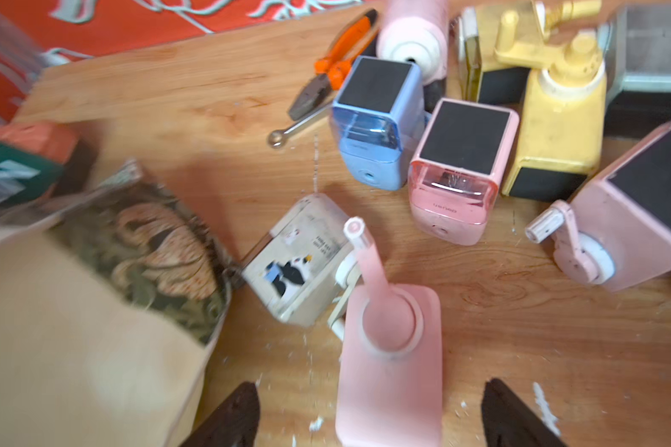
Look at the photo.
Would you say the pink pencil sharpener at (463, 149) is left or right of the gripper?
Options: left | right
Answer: right
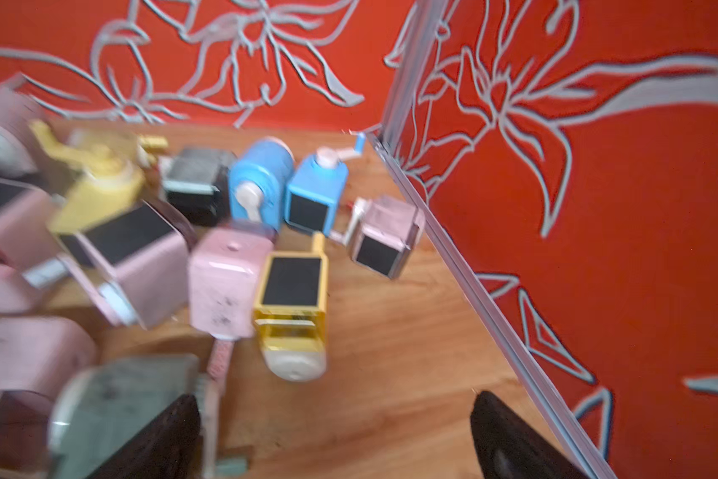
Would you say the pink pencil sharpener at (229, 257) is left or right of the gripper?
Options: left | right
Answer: left
